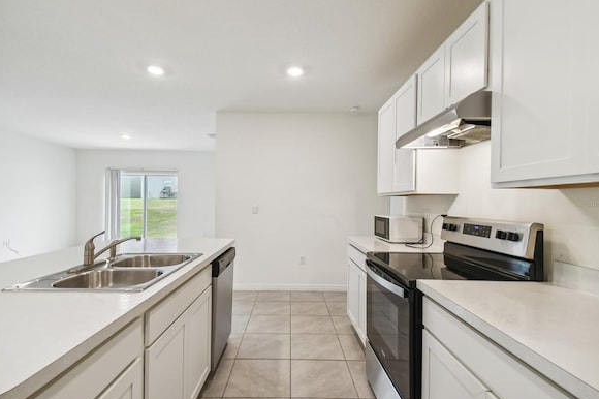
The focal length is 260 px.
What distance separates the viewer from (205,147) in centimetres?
602

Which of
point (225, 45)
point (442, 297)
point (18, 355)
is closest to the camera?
point (18, 355)

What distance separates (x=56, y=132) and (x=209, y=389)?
553cm

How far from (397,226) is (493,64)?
4.66 feet

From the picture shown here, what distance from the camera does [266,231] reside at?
3.77m

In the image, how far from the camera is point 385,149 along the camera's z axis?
2567mm

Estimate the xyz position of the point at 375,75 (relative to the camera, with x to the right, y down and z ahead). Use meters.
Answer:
(0.75, -1.23, 2.65)

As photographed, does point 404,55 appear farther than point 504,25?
Yes

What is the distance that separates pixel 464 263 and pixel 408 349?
0.63 meters

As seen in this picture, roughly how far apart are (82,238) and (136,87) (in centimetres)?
544

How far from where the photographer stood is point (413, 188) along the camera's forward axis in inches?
80.4

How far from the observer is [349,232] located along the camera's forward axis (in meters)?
3.80

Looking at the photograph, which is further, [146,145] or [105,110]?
[146,145]

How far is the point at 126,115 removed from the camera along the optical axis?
3807 millimetres

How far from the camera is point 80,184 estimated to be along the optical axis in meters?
6.24

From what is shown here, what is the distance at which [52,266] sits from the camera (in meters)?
1.31

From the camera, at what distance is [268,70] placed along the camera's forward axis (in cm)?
254

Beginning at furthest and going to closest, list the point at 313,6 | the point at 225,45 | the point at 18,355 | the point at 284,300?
the point at 284,300 → the point at 225,45 → the point at 313,6 → the point at 18,355

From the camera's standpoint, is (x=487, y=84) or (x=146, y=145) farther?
(x=146, y=145)

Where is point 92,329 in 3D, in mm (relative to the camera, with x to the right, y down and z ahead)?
(-562, 351, 688)

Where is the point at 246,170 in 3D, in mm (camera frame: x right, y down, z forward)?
(-773, -421, 3750)

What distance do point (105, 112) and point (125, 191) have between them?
338 centimetres

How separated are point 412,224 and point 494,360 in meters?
1.67
